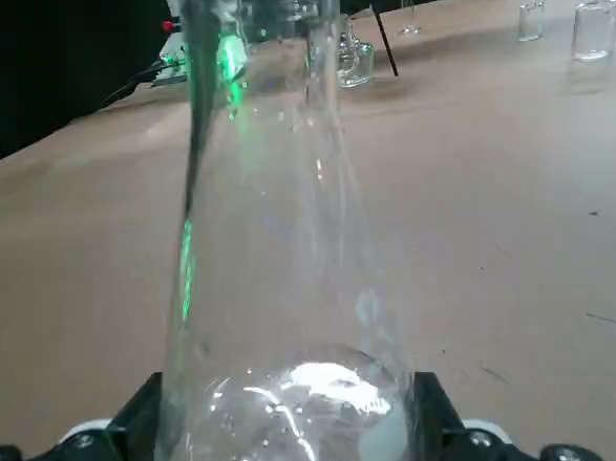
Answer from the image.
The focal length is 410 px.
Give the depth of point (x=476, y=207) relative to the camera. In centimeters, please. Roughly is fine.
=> 26 centimeters or so.
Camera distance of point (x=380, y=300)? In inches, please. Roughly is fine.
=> Point (x=380, y=300) sits about 8 inches away.
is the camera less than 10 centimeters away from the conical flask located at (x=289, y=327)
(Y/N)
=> N
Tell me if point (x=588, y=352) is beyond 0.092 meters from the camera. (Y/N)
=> Y
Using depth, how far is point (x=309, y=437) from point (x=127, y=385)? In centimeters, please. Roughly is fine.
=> My estimate is 11 centimeters.
